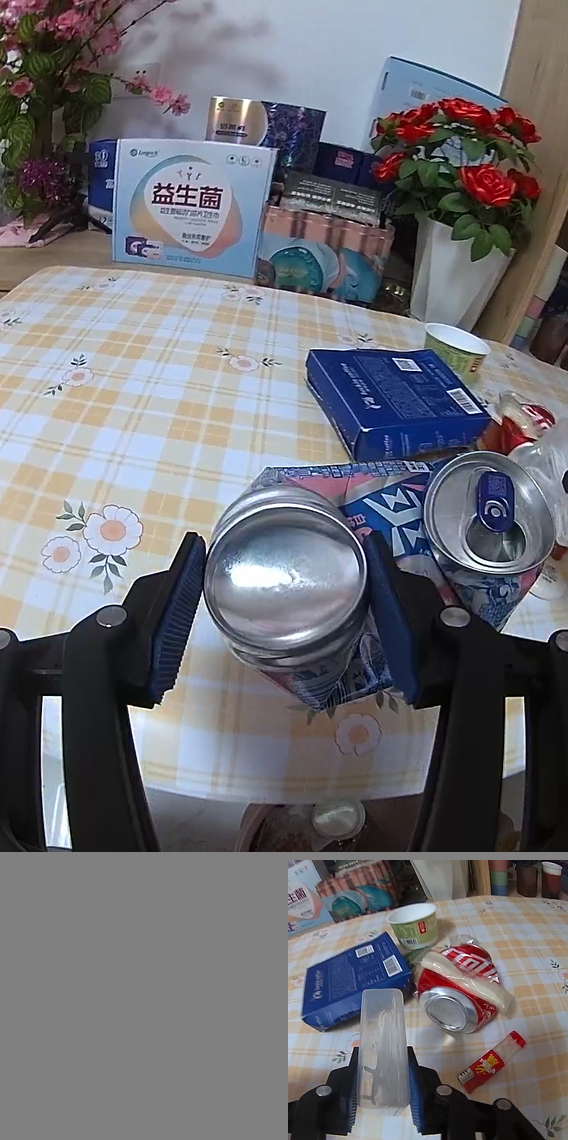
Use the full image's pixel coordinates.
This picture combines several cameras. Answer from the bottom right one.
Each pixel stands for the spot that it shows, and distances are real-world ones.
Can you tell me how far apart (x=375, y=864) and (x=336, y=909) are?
6.82 inches

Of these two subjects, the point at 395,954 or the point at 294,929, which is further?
the point at 294,929

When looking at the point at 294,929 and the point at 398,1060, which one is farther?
the point at 294,929

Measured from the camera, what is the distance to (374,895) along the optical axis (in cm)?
44.2

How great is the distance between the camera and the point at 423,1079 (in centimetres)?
8.4

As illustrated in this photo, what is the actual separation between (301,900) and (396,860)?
34.3cm

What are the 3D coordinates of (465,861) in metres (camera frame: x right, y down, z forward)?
(0.118, -0.349, 0.415)

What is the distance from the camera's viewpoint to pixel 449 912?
0.405 m

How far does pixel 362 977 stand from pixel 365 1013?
0.461 ft

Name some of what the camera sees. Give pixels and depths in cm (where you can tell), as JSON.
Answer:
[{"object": "clear plastic container", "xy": [382, 1043]}, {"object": "yellow-checked counter", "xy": [543, 978], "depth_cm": 25.8}]

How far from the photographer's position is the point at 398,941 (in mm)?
355

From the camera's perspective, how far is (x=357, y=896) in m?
0.444

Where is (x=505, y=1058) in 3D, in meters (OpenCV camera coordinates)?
(0.084, 0.060, 0.193)

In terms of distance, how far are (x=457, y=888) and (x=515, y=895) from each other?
18.7cm

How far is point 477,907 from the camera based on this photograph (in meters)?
0.406

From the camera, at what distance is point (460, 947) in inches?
9.35

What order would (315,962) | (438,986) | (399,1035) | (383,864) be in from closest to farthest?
(399,1035) → (438,986) → (315,962) → (383,864)

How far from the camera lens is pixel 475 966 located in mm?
225
